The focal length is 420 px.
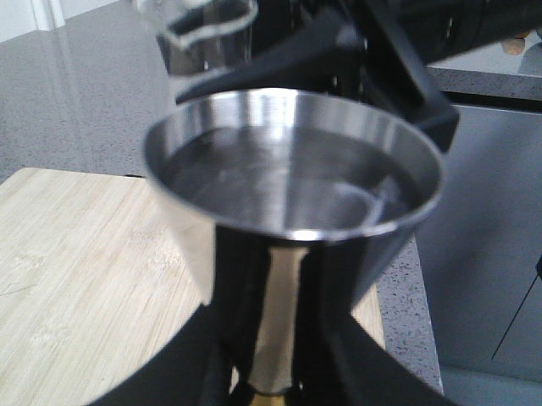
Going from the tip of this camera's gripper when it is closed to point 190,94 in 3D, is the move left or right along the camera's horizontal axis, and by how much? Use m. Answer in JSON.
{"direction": "left", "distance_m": 0.033}

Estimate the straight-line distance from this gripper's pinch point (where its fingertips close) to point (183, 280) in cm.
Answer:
14.2

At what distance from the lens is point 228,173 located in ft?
0.285

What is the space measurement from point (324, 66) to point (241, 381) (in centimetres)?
12.4

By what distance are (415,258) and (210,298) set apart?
263mm

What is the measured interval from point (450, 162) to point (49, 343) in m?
0.728

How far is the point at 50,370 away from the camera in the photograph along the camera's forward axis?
0.647ft

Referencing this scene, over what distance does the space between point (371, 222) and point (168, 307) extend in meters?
0.171

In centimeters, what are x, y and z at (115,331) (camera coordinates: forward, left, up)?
(21.7, 8.0, -7.5)

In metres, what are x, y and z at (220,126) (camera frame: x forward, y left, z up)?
(0.085, 0.010, 0.012)

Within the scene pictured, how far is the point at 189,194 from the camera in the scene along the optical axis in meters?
0.081

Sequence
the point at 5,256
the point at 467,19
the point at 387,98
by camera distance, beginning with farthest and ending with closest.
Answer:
the point at 5,256 → the point at 467,19 → the point at 387,98

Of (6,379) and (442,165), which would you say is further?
(6,379)

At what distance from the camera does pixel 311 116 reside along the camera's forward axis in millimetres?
93

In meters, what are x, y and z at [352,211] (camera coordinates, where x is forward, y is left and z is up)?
(0.093, -0.018, -0.006)

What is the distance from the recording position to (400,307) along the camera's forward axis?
26.2 centimetres

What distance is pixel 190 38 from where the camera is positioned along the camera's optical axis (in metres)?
0.178

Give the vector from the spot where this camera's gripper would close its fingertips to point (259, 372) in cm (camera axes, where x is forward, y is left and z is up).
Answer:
(-4.0, 0.2, -0.1)

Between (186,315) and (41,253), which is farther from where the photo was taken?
(41,253)

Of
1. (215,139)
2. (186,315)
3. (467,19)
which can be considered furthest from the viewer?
(186,315)

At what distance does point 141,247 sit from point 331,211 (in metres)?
0.204

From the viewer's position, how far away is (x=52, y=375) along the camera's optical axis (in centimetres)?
19.5

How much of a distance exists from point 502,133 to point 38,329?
0.746 meters

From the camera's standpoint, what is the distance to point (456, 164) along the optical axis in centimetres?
77.5

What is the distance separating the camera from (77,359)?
0.665ft

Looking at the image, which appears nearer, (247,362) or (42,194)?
(247,362)

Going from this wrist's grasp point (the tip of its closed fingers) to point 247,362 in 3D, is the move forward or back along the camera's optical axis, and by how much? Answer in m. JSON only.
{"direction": "back", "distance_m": 0.042}
